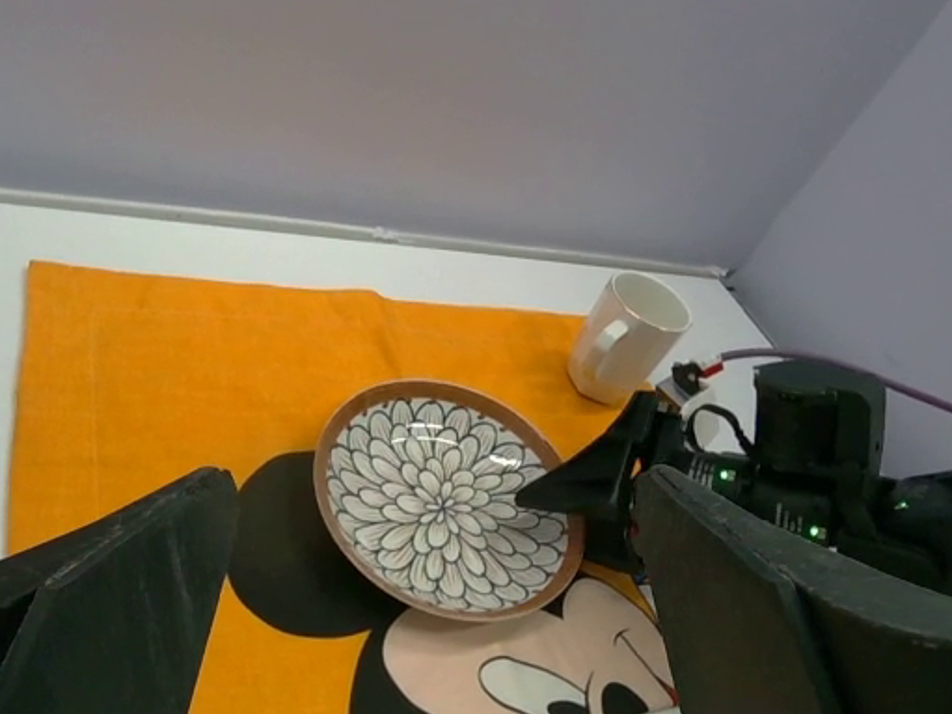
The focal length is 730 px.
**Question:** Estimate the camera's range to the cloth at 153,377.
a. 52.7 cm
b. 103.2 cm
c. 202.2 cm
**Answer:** a.

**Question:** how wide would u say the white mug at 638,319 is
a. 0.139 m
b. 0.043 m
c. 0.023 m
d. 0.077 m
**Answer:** d.

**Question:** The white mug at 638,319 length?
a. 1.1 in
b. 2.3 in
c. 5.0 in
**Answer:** c.

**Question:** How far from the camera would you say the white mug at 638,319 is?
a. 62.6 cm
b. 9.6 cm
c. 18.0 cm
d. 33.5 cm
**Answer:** a.

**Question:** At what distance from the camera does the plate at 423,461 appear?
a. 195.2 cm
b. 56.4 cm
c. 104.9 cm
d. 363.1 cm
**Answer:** b.

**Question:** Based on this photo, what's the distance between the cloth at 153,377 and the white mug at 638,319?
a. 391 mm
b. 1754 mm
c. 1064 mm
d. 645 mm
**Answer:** a.

